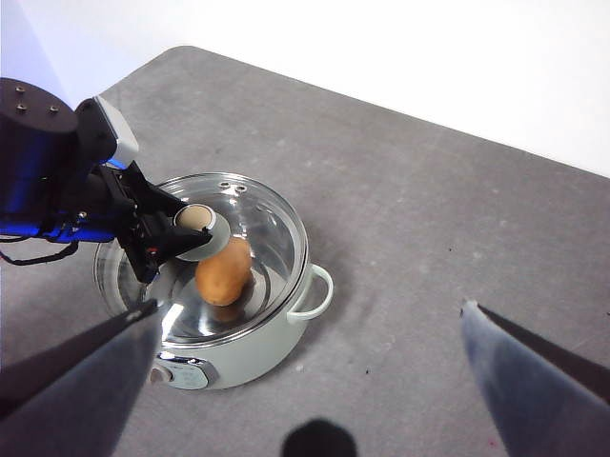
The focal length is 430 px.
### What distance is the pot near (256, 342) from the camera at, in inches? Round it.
I'd say 18 in.

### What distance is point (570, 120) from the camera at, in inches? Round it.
I'd say 29 in.

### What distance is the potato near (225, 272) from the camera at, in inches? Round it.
I'd say 21 in.

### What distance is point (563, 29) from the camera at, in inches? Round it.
I'd say 26 in.

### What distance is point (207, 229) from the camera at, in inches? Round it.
I'd say 18 in.

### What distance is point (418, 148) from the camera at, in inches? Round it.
I'd say 32 in.

